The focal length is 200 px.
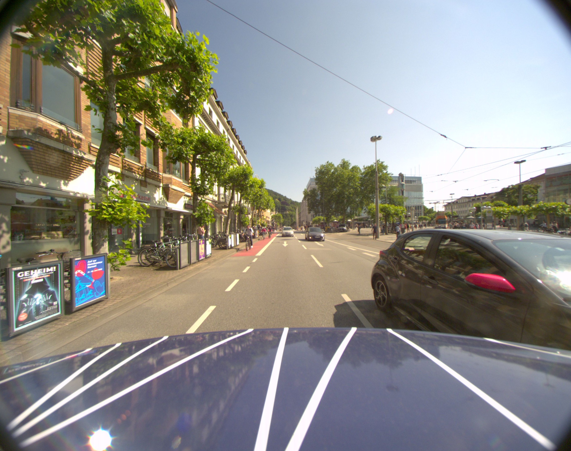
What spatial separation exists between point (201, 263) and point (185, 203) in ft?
32.0

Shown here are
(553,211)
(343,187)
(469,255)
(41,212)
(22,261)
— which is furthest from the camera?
(343,187)

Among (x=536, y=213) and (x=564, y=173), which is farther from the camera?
(x=564, y=173)

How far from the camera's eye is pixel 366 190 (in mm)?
48867

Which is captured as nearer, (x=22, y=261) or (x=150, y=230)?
(x=22, y=261)

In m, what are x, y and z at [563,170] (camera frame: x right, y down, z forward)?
(65.35, -13.35, 47.29)

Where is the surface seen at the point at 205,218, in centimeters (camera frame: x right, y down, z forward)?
(-461, -55, 1141)

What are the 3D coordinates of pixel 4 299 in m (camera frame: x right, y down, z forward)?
(-3.75, 0.95, 2.66)

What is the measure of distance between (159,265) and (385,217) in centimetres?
3394

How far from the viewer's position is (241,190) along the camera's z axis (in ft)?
58.7

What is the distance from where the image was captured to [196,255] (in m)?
8.39

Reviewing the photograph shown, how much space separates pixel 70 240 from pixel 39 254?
1.18 metres

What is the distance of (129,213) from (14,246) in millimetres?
4389

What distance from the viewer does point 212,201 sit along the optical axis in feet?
74.4

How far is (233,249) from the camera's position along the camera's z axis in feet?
47.4

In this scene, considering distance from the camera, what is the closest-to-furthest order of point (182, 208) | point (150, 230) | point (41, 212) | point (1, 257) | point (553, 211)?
point (1, 257) → point (41, 212) → point (150, 230) → point (182, 208) → point (553, 211)

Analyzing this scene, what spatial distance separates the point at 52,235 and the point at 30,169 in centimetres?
306

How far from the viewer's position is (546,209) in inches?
877

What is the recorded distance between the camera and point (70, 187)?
7.73 m

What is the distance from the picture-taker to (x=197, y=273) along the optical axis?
7383mm

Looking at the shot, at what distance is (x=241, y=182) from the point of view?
53.5 ft

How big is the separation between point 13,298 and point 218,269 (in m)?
5.68
